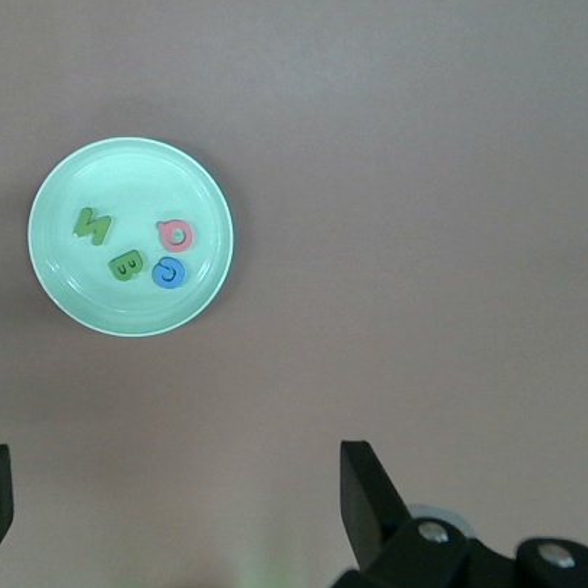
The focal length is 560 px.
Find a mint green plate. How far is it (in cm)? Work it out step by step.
Pixel: (127, 275)
Edges: (29, 236), (233, 236)
Span in the image = 233 - 29 = 204 px
True span ~ 19.7 cm
Depth = focal length * true span / span in the image = 560 * 19.7 / 204 = 54.1 cm
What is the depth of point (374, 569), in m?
0.092
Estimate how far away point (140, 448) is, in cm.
62.1
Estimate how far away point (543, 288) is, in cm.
59.2
